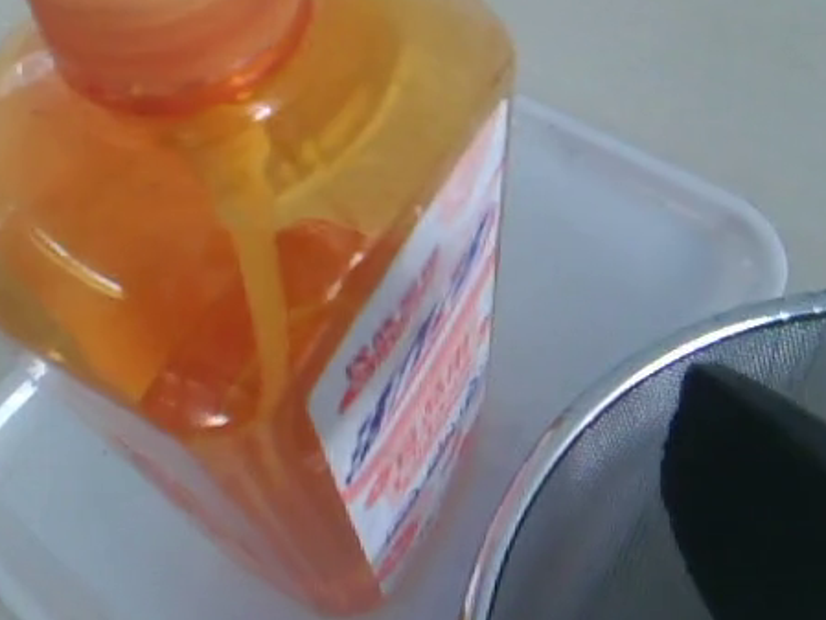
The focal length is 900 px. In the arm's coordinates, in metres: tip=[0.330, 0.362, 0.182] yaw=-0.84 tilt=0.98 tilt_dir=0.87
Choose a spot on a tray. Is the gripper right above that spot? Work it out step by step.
Tray: pixel (624, 249)
Spot straight below the gripper: (338, 533)
Gap right in the image ~ 0.089 m
Gap up in the image ~ 0.126 m
Image right, in the arm's axes = (cos(yaw), sin(yaw)) = (cos(-0.84), sin(-0.84)) = (0.667, -0.745)
Image up, in the arm's axes = (-sin(yaw), cos(yaw)) = (0.745, 0.667)
Move = gap right * image right + gap up * image up = 0.089 * (0.667, -0.745) + 0.126 * (0.745, 0.667) = (0.153, 0.018) m
New position = tip + move = (0.330, 0.362) + (0.153, 0.018) = (0.483, 0.380) m
Length of the move = sqrt(0.153**2 + 0.018**2) = 0.154 m
Lined up (within 0.02 m)? 0.154 >= 0.02, so no
